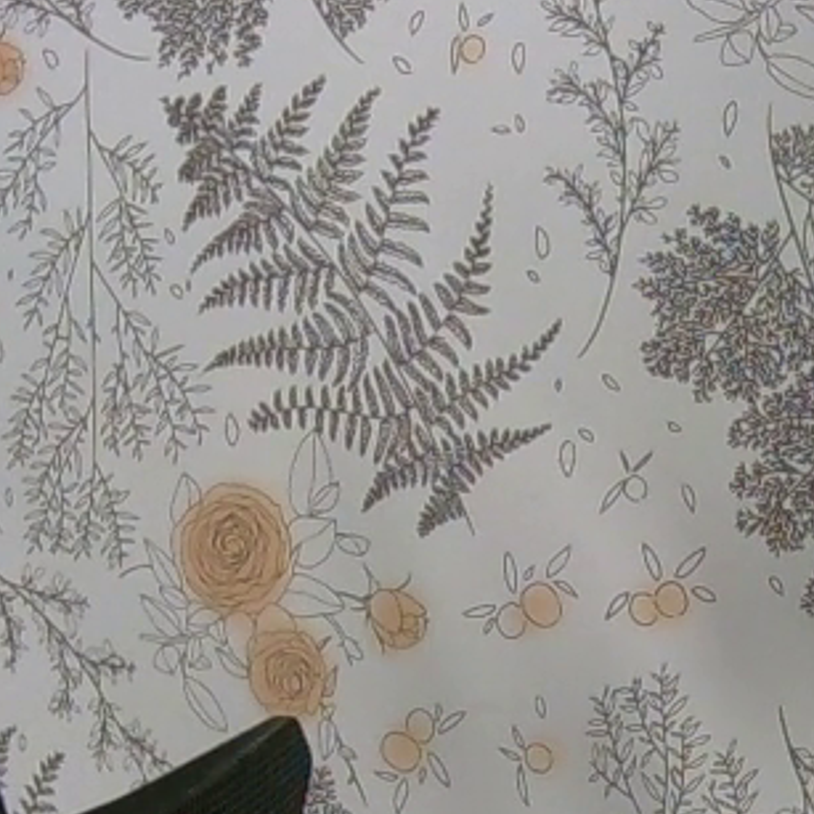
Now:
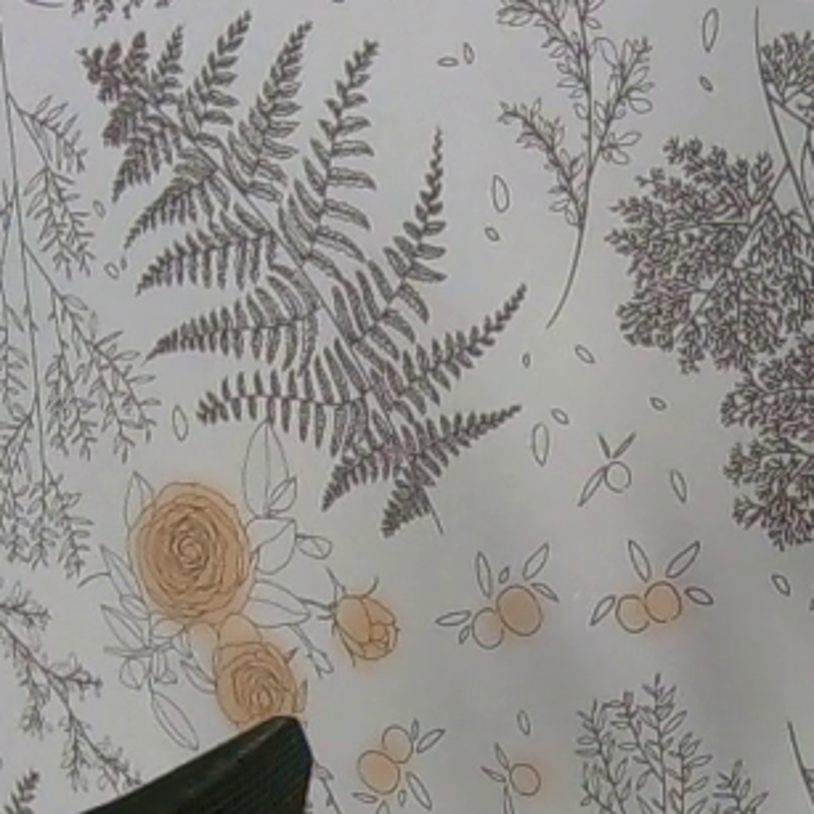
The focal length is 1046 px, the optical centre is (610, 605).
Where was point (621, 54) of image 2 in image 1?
[653, 133]
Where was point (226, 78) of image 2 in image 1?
[298, 130]
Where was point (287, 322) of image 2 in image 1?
[340, 343]
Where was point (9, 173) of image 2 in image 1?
[84, 201]
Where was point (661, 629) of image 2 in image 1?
[669, 623]
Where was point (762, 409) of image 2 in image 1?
[764, 434]
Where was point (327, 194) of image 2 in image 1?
[385, 235]
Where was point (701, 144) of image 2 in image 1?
[719, 211]
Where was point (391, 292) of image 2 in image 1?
[438, 322]
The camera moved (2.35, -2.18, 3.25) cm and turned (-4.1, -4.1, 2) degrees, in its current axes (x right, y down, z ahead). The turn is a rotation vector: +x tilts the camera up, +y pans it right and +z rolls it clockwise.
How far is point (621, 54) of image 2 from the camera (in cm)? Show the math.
Match in image 1: (653, 133)
Lens distortion: small
With the camera's turn undone = (653, 133) rotated by (4.1, 4.1, -2) degrees = (713, 34)
Disparity in x = 713 − 621 = 92 px
Pixels from centre = 713 − 610 = 103 px
Depth = (focal length × move right − pixels from centre × move ahead) ÷ disparity = (1046 × 2.35 − 103 × 3.25) ÷ 92 = (2458.1 − 334.75) ÷ 92 = 2123.35 ÷ 92 = 23.1 cm
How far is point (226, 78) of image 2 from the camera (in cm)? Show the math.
Match in image 1: (298, 130)
Lens distortion: small
With the camera's turn undone = (298, 130) rotated by (4.1, 4.1, -2) degrees = (351, 57)
Disparity in x = 351 − 226 = 125 px
Pixels from centre = 351 − 610 = -259 px
Depth = (focal length × move right − pixels from centre × move ahead) ÷ disparity = (1046 × 2.35 − (-259) × 3.25) ÷ 125 = (2458.1 − (-841.75)) ÷ 125 = 3299.85 ÷ 125 = 26.4 cm
